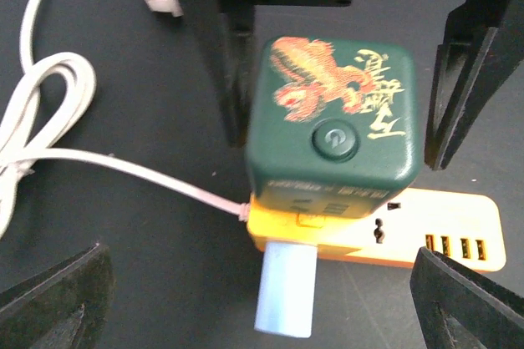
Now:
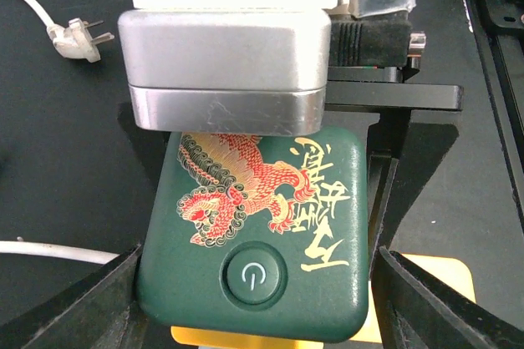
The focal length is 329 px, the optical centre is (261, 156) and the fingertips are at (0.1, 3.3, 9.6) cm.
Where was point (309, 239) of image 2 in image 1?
[373, 117]
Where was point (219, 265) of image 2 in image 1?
[308, 133]
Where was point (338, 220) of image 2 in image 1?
[395, 105]
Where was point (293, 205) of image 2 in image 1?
[361, 95]
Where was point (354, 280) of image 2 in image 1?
[409, 144]
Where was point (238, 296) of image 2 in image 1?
[325, 152]
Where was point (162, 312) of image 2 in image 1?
[269, 164]
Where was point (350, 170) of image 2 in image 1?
[404, 71]
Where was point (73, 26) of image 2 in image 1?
out of view
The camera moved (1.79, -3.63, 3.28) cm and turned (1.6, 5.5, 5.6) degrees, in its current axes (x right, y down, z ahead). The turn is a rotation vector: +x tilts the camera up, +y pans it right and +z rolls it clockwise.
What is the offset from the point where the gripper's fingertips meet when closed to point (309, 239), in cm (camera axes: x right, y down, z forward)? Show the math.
Same point in image 1: (373, 117)
Lens distortion: small
Without the rotation = (373, 117) rotated by (-1.6, -5.5, -5.6) degrees = (335, 118)
Parallax in y = 118 - 239 = -121 px
Pixels from centre = 118 - 156 = -38 px
Depth = (focal length * move down - pixels from centre * move ahead) / parallax = (329 * (-3.63) - (-38) * 3.28) / (-121) = (-1194.27 - (-124.64)) / (-121) = -1069.63 / (-121) = 8.8 cm
Right of the camera = (x - centre x) * depth / focal length = (309 - 261) * 8.8 / 329 = 1.3 cm
Down from the camera = (y - centre y) * depth / focal length = (239 - 156) * 8.8 / 329 = 2.2 cm
From the fingertips = (right, down, depth) - fingertips = (1.3, 2.2, 8.8) - (0.1, 3.3, 9.6) = (1.2, -1.1, -0.8) cm
If I closed now, would that point be between the fingertips? maybe
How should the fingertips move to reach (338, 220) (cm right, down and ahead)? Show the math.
Same point in image 1: (395, 105)
Lens distortion: small
Without the rotation = (395, 105) rotated by (-1.6, -5.5, -5.6) degrees = (354, 105)
Parallax in y = 105 - 220 = -115 px
Pixels from centre = 105 - 156 = -51 px
Depth = (focal length * move down - pixels from centre * move ahead) / parallax = (329 * (-3.63) - (-51) * 3.28) / (-115) = (-1194.27 - (-167.28)) / (-115) = -1026.99 / (-115) = 8.9 cm
Right of the camera = (x - centre x) * depth / focal length = (338 - 261) * 8.9 / 329 = 2.1 cm
Down from the camera = (y - centre y) * depth / focal length = (220 - 156) * 8.9 / 329 = 1.7 cm
From the fingertips = (right, down, depth) - fingertips = (2.1, 1.7, 8.9) - (0.1, 3.3, 9.6) = (2.0, -1.6, -0.7) cm
If I closed now, would that point be between the fingertips? maybe
